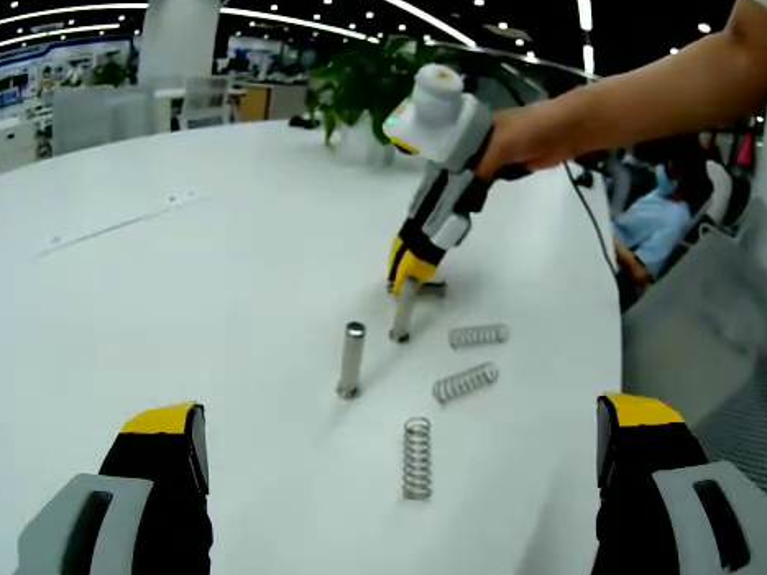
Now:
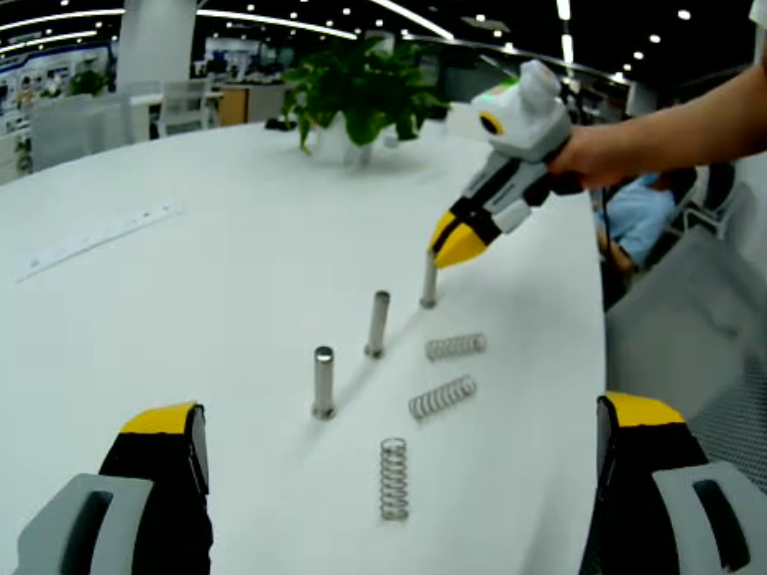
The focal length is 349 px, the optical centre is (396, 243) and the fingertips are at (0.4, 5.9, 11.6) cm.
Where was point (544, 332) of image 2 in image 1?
[563, 325]
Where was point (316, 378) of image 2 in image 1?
[344, 355]
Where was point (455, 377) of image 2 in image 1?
[478, 363]
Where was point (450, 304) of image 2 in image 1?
[473, 296]
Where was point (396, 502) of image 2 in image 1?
[419, 481]
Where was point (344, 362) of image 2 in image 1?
[368, 345]
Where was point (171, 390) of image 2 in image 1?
[186, 379]
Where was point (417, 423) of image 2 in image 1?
[441, 405]
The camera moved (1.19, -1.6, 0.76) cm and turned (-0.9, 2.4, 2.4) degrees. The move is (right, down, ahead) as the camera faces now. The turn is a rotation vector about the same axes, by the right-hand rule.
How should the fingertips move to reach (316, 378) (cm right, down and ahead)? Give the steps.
In image 1: (344, 355)
Lens distortion: too large to triangulate
Estimated depth ≈ 19.6 cm
Right of the camera ≈ -4.8 cm
Down from the camera ≈ 8.2 cm
Offset = (right, down, depth) − fingertips = (-4.8, 8.2, 19.6) − (0.4, 5.9, 11.6) = (-5.2, 2.3, 8.0) cm
Between the fingers? no
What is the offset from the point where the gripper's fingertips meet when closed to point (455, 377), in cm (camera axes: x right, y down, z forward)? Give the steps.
In image 1: (478, 363)
Lens distortion: small
With the camera's turn undone = (478, 363) rotated by (0.9, -2.4, -2.4) degrees = (467, 353)
Shift in y = 353 − 377 = -24 px
Pixels from centre = 353 − 243 = 110 px
Depth = (focal length × move down − pixels from centre × move ahead) / shift = (349 × (-1.6) − 110 × 0.76) / (-24) = (-558.4 − 83.6) / (-24) = -642 / (-24) = 26.8 cm
Right of the camera ≈ 4.9 cm
Down from the camera ≈ 10.9 cm
Offset = (right, down, depth) − fingertips = (4.9, 10.9, 26.8) − (0.4, 5.9, 11.6) = (4.5, 5.0, 15.2) cm
Between the fingers? no
